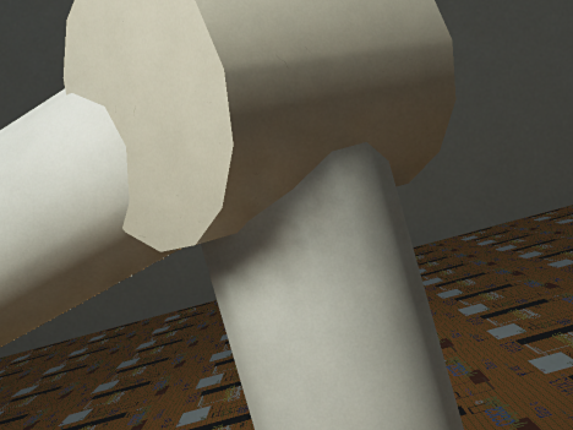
Query: does the camera sit more than 60 centimetres from the surface at (93, 172)
Return a boolean.
Result: False
Query: Estimate the distance from the camera to the surface at (234, 298). (in cm) Leave out the unit.
Result: 28.8
Query: Which is nearer to the camera, would you say: the surface at (26, 327) or the surface at (371, 391)?
Result: surface at (371, 391)
